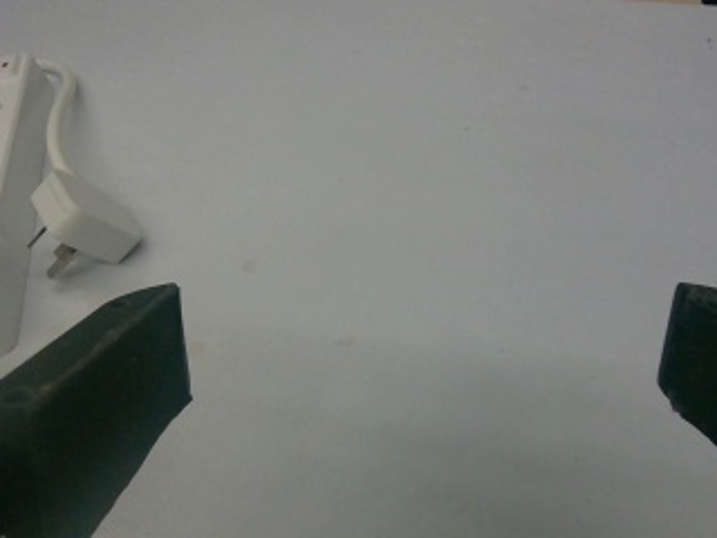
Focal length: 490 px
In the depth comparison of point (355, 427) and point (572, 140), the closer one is point (355, 427).
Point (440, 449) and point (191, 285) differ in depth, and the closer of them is point (440, 449).
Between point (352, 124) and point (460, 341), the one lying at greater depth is point (352, 124).
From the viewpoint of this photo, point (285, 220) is 23 cm away.
